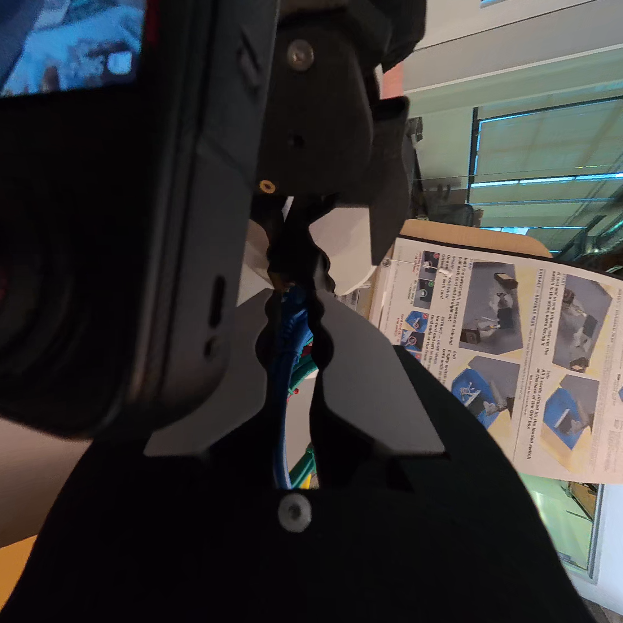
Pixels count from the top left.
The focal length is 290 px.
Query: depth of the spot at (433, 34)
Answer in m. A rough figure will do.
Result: It's 2.68 m away.
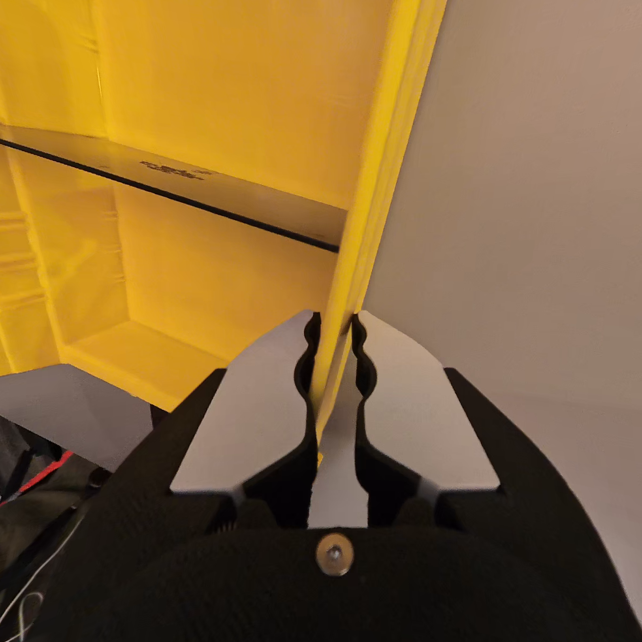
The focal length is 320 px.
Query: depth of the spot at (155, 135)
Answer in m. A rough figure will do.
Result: It's 0.19 m away.
